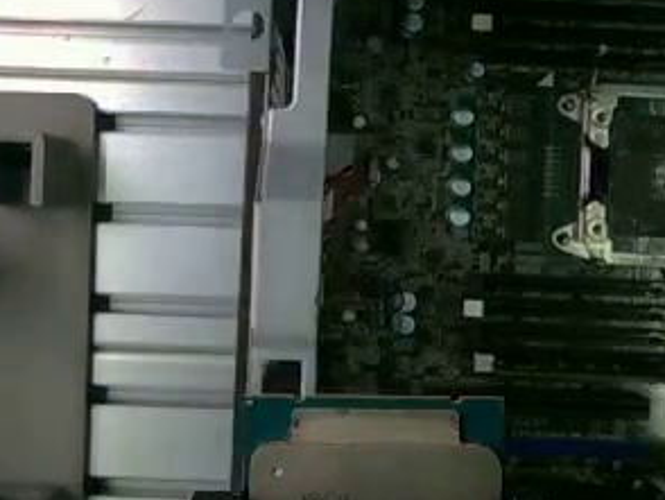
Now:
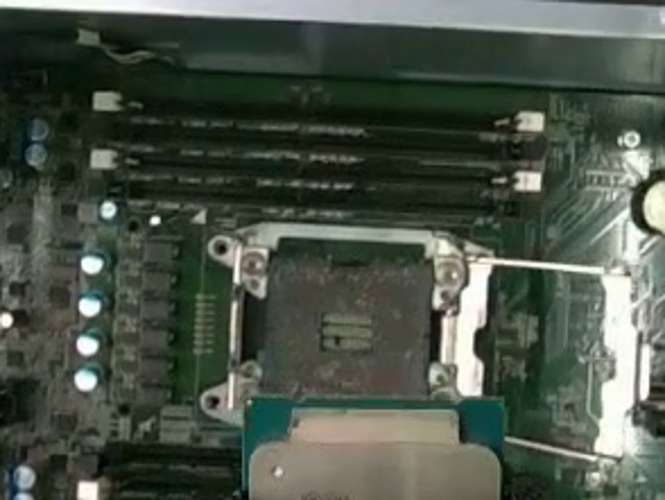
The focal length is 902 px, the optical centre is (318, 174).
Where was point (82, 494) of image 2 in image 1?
[468, 310]
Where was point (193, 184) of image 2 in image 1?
[543, 50]
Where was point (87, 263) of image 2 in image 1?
[458, 116]
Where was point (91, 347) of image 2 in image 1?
[465, 188]
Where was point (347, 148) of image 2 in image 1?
out of view
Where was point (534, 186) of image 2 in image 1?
out of view
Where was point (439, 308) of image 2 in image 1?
out of view
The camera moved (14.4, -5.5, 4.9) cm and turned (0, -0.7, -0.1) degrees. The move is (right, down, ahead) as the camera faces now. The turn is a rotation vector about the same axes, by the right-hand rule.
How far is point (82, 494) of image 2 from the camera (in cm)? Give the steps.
Match in image 1: (468, 310)
Lens distortion: small
Corrected for the turn = (468, 310) rotated by (0, 0.7, 0.1) degrees = (479, 311)
Parallax in x = 479 - 82 = 397 px
Pixels from centre = 479 - 318 = 161 px
Depth = (focal length · move right - pixels from centre · move ahead) / parallax = (902 · 14.4 - 161 · 4.9) / 397 = (12988.8 - 788.9) / 397 = 12199.9 / 397 = 30.7 cm
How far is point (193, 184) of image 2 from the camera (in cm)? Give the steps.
Match in image 1: (543, 50)
Lens distortion: small
Corrected for the turn = (543, 50) rotated by (0, 0.7, 0.1) degrees = (555, 50)
Parallax in x = 555 - 193 = 362 px
Pixels from centre = 555 - 318 = 237 px
Depth = (focal length · move right - pixels from centre · move ahead) / parallax = (902 · 14.4 - 237 · 4.9) / 362 = (12988.8 - 1161.3) / 362 = 11827.5 / 362 = 32.7 cm
